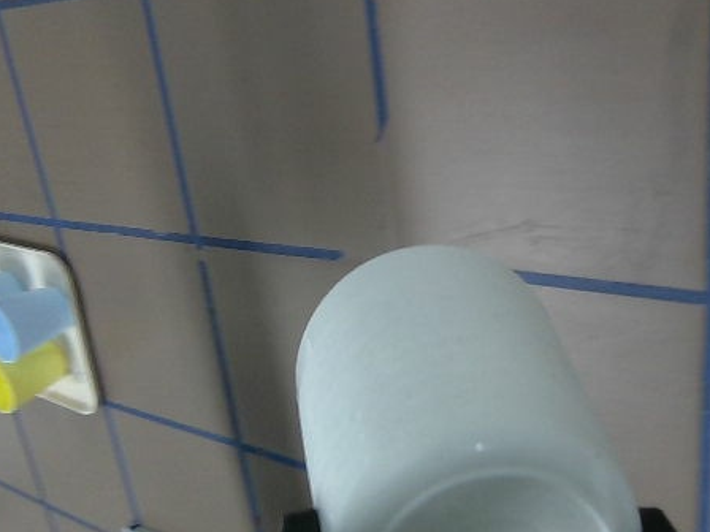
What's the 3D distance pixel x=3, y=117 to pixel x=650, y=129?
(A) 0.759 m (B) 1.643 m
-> (A)
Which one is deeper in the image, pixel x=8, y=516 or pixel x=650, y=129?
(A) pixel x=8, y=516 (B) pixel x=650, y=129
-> (A)
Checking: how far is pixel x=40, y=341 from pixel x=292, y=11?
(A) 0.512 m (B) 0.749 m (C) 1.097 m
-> (A)
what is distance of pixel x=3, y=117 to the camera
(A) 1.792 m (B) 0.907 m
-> (B)
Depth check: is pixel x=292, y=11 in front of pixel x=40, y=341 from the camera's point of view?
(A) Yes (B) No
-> (A)
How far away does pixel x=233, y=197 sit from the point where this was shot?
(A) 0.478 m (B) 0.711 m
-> (B)
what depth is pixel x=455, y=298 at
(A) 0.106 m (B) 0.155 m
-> (B)
